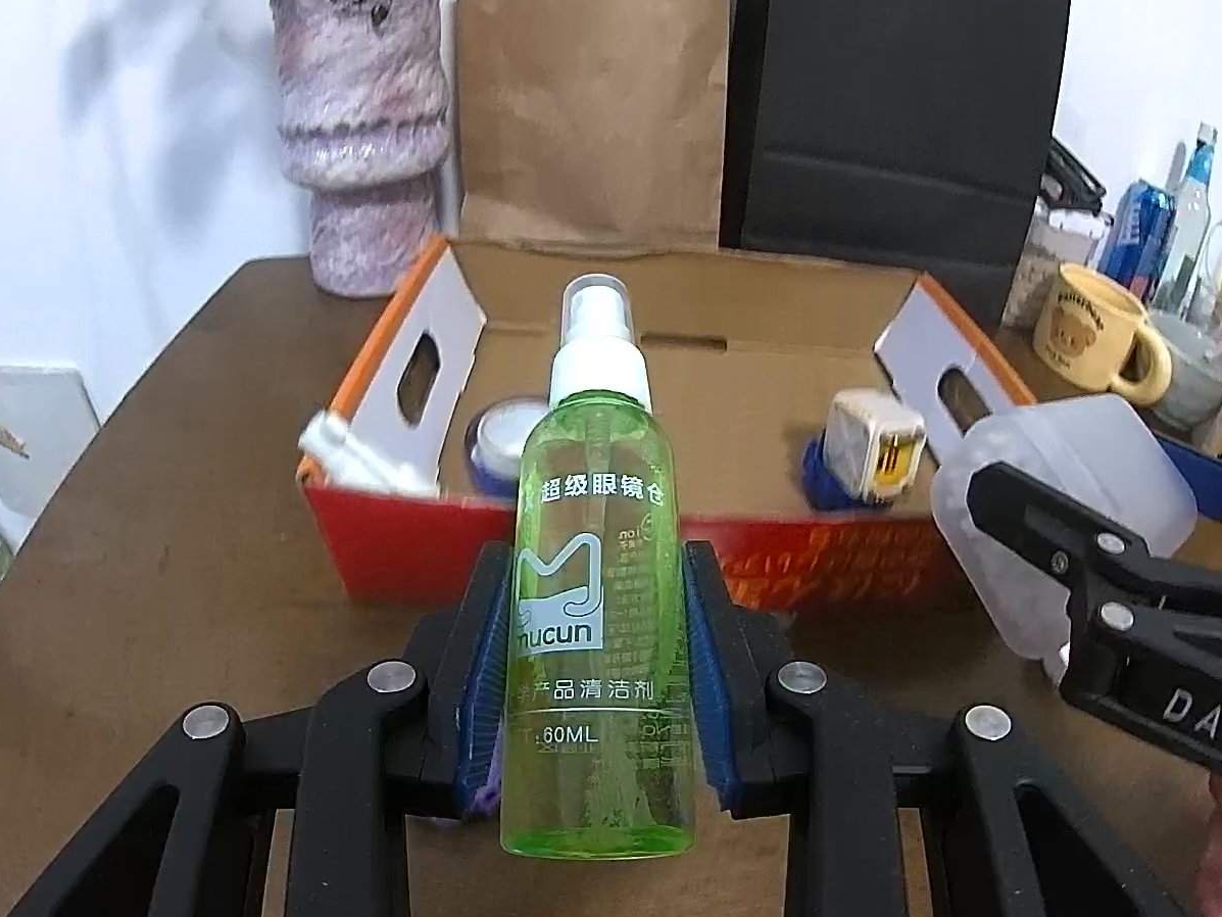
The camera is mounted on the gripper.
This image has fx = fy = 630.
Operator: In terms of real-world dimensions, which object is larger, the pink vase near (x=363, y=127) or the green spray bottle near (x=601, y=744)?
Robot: the pink vase
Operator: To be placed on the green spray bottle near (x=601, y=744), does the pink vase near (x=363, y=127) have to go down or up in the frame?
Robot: down
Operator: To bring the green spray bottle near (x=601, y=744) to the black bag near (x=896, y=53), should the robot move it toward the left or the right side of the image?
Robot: right
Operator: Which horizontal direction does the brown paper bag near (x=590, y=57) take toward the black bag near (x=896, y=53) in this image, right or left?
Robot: right
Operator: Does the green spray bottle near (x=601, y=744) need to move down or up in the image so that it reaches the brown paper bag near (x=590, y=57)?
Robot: up
